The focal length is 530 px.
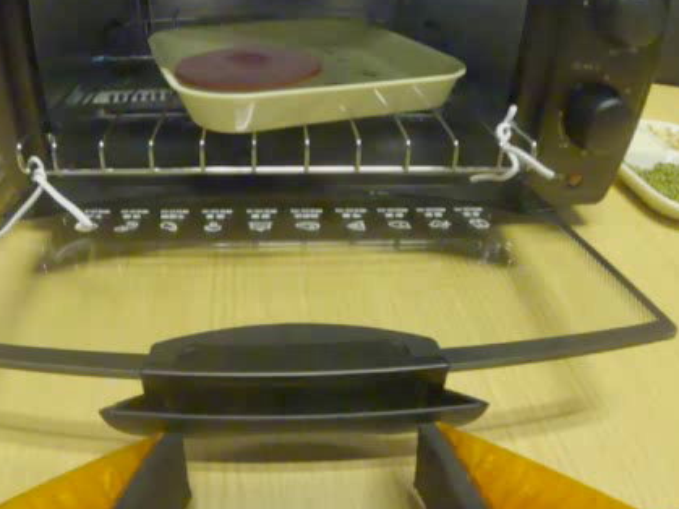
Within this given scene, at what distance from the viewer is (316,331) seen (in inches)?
6.27

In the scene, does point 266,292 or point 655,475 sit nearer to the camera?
point 655,475

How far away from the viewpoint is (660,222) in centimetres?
31.9

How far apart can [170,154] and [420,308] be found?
15.6 cm

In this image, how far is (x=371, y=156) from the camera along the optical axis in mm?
266

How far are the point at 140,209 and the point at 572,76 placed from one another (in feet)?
0.781

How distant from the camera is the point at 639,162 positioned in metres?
0.362

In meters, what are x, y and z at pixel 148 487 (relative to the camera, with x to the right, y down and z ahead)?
(-0.045, 0.067, 0.111)

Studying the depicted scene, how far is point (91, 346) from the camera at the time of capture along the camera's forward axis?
0.205 meters

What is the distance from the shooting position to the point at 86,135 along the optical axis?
0.262 metres

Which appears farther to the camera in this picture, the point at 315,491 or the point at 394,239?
the point at 394,239

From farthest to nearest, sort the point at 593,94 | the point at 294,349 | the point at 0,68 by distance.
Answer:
1. the point at 593,94
2. the point at 0,68
3. the point at 294,349

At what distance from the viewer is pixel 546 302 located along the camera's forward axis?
9.76 inches

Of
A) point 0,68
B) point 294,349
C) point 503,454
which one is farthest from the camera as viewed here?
point 0,68

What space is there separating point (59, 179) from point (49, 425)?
15.1 centimetres

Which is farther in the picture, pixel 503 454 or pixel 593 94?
pixel 593 94

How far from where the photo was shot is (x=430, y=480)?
13.3 cm

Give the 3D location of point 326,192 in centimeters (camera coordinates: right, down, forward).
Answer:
(-0.7, -3.7, 26.9)

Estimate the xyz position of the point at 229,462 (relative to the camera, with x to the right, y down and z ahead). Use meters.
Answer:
(-0.037, 0.086, 0.170)

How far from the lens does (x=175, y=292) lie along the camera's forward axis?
9.46 inches

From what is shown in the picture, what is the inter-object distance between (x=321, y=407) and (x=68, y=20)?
28.4cm

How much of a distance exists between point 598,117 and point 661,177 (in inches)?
6.27

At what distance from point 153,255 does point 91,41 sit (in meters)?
0.187
